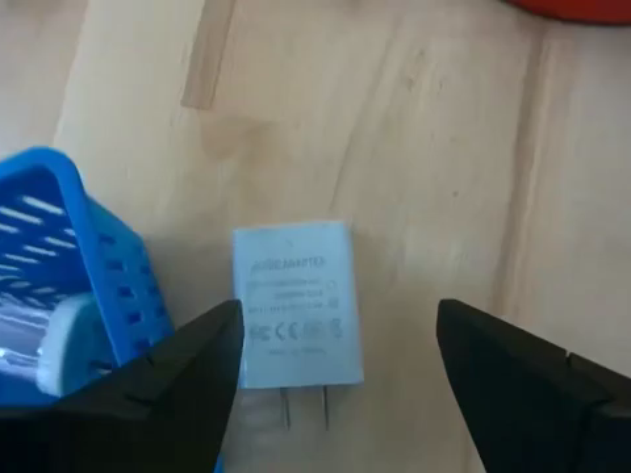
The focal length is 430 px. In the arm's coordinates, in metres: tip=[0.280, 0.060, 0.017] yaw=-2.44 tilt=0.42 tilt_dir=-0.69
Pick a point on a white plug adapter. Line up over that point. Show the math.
White plug adapter: at (293, 321)
Where the gripper would land: (343, 308)
Offset right in the picture ≈ -0.015 m
Offset up in the picture ≈ -0.004 m
Picture right, in the arm's axes = (cos(yaw), sin(yaw)) = (cos(-2.44), sin(-2.44)) = (-0.764, -0.645)
Picture up, in the arm's axes = (-sin(yaw), cos(yaw)) = (0.645, -0.764)
Move = offset right · picture right + offset up · picture up = -0.015 · (-0.764, -0.645) + (-0.004) · (0.645, -0.764) = (0.009, 0.013) m
Target = tip + move = (0.280, 0.060) + (0.009, 0.013) = (0.289, 0.073) m
Length of the move = √(0.009² + 0.013²) = 0.016 m
Lined up to begin with (within 0.02 m)? 0.016 < 0.02, so yes
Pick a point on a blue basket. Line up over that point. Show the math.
Blue basket: at (12, 296)
Where the gripper would land: (343, 308)
Offset right in the picture ≈ -0.102 m
Offset up in the picture ≈ 0.003 m
Picture right, in the arm's axes = (cos(yaw), sin(yaw)) = (cos(-2.44), sin(-2.44)) = (-0.764, -0.645)
Picture up, in the arm's axes = (-sin(yaw), cos(yaw)) = (0.645, -0.764)
Move = offset right · picture right + offset up · picture up = -0.102 · (-0.764, -0.645) + 0.003 · (0.645, -0.764) = (0.080, 0.063) m
Target = tip + move = (0.280, 0.060) + (0.080, 0.063) = (0.360, 0.123) m
Length of the move = √(0.080² + 0.063²) = 0.102 m
Lined up to begin with (within 0.02 m)? 0.102 ≥ 0.02, so no
